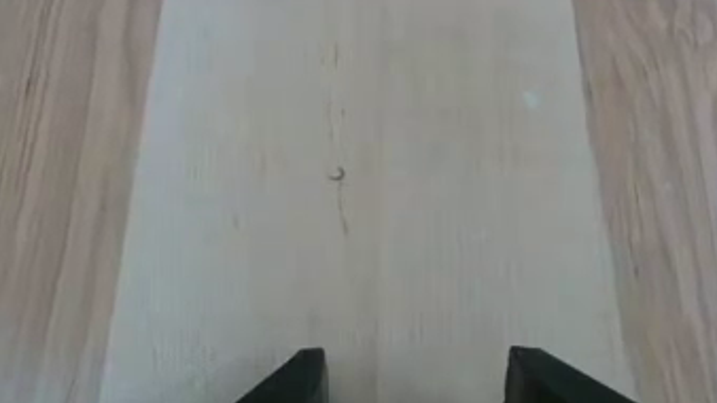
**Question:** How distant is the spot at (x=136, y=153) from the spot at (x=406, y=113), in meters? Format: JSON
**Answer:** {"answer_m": 0.054}

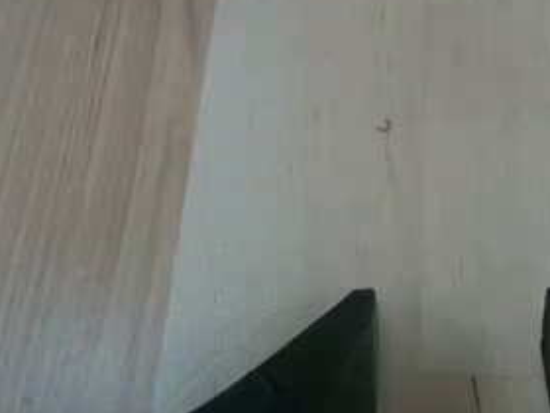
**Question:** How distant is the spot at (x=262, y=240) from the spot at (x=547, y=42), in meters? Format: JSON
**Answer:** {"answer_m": 0.080}

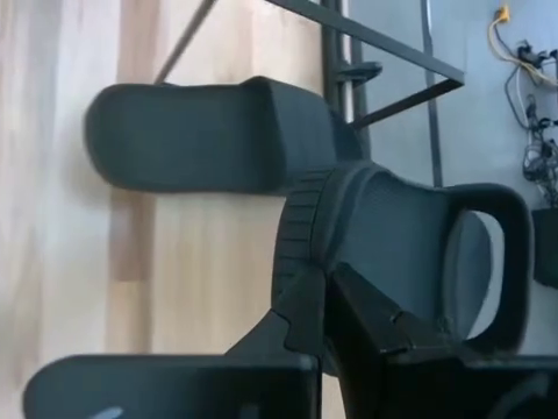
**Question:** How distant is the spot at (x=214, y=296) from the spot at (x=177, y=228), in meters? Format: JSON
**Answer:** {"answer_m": 0.062}

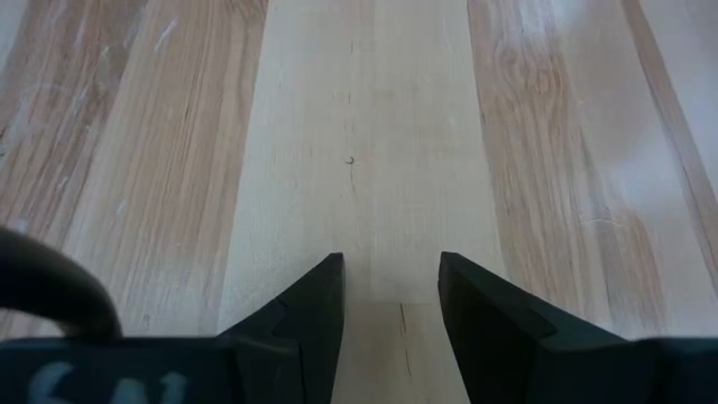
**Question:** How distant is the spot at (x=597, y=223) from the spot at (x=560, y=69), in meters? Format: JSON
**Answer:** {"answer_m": 0.076}

